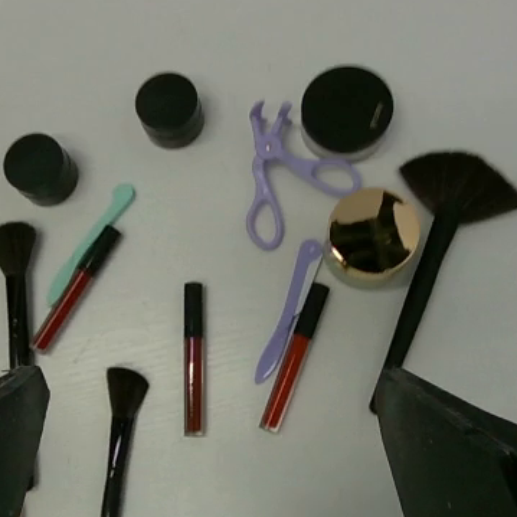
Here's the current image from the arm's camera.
How far must the jaws travel forward to reach the level of the fan brush at 437,252?
=> 187 millimetres.
How far must the jaws travel forward to reach the level of the gold-topped compact at 373,235?
=> 176 millimetres.
How far must the jaws travel forward to reach the level of the teal stick at 121,198?
=> 247 millimetres.
How far must the jaws travel forward to reach the level of the bigger black jar at 347,110?
=> 268 millimetres.
